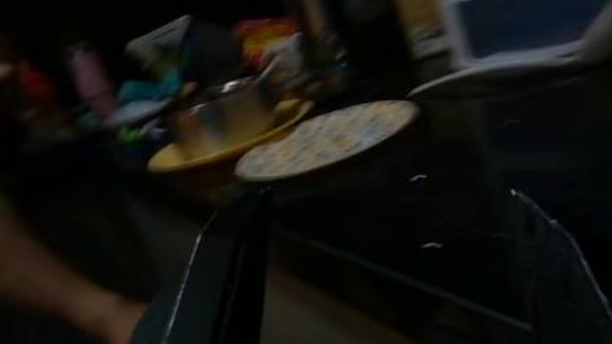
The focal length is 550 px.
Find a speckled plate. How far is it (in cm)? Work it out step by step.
Location: (326, 142)
Edge pixels: (236, 175), (415, 105)
Size in the image = sqrt((415 - 236)**2 + (175 - 105)**2) = 192 px
Real size ~ 18.6 cm
Distance = focal length * real size / size in the image = 550 * 18.6 / 192 = 53.3 cm
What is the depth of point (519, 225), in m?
0.105
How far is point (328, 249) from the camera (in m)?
0.327
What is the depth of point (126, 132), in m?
0.999
